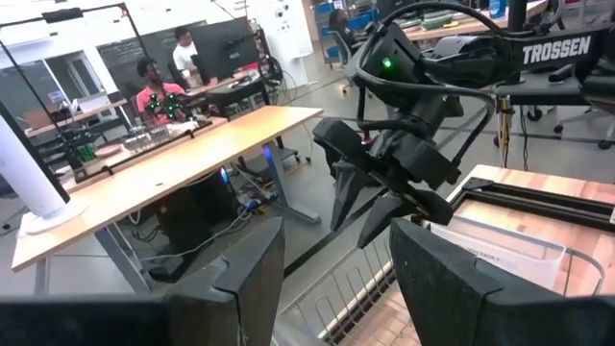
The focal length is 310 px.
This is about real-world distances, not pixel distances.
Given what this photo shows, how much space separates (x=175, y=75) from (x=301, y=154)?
153.9 cm

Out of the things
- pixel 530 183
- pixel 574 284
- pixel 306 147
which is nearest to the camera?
pixel 574 284

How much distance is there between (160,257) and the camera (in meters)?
2.076

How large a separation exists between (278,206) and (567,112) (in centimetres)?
269.6

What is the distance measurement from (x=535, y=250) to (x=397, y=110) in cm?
32.8

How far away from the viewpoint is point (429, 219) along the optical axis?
37.0cm

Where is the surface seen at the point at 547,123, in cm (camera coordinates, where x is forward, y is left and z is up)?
(269.5, -207.4, 46.2)

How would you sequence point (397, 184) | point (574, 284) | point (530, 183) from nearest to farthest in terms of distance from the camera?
point (397, 184)
point (574, 284)
point (530, 183)

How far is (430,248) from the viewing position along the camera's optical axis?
0.080 metres

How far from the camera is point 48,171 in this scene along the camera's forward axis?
1.529 m

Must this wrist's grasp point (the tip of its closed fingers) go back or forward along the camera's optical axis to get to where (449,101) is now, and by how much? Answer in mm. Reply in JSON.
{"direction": "forward", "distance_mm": 258}

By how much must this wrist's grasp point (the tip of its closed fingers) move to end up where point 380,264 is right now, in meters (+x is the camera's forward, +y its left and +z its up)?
(0.544, -0.136, -0.167)

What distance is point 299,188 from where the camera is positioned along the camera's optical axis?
9.444 feet

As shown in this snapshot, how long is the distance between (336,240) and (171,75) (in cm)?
245.9

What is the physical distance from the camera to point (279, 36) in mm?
4717

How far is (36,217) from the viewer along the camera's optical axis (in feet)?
5.203

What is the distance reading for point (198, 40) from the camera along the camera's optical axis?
2.604m

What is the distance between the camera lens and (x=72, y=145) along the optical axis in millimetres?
2243

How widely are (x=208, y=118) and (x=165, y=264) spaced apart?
1.202 meters

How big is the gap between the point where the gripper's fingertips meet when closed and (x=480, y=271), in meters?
0.050

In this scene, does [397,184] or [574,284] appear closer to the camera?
[397,184]

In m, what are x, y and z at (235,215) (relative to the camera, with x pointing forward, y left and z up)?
(2.666, 0.637, -0.338)

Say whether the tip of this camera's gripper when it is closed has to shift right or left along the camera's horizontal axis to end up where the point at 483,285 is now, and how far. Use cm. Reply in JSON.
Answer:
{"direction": "right", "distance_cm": 2.4}

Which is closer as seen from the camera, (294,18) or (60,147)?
(60,147)

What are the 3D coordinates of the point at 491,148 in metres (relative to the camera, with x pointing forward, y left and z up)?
(2.549, -1.494, 0.229)

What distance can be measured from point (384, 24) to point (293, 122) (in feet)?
5.728

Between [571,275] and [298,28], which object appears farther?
[298,28]
